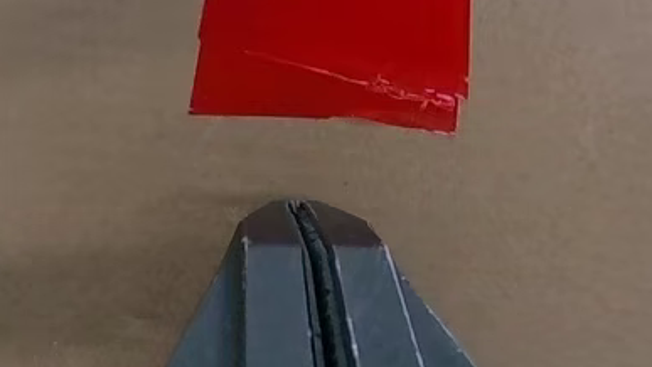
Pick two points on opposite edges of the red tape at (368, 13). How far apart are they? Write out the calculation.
Actual span ≈ 4.5 cm
Endpoints: (206, 2), (469, 21)
Span in pixels = √((469 - 206)² + (21 - 2)²) = 264 px
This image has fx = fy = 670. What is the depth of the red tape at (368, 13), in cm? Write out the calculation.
Distance from the camera = focal length × actual span / span in pixels = 670 × 4.5 / 264 = 11.4 cm
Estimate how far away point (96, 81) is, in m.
0.110
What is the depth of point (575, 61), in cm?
11.2
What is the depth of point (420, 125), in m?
0.108
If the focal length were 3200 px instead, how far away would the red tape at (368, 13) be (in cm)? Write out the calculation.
Distance from the camera = focal length × actual span / span in pixels = 3200 × 4.5 / 264 = 54.5 cm
